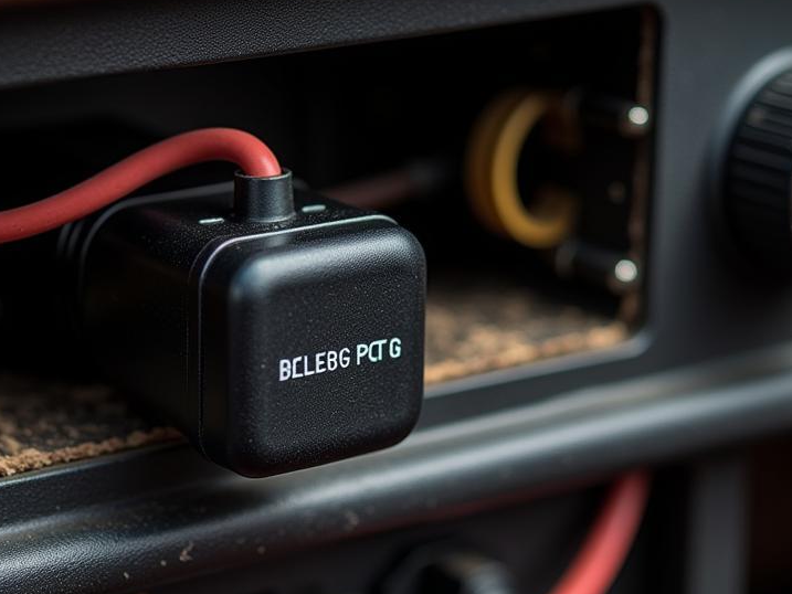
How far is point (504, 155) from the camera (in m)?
0.55
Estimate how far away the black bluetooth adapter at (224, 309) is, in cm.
45.3
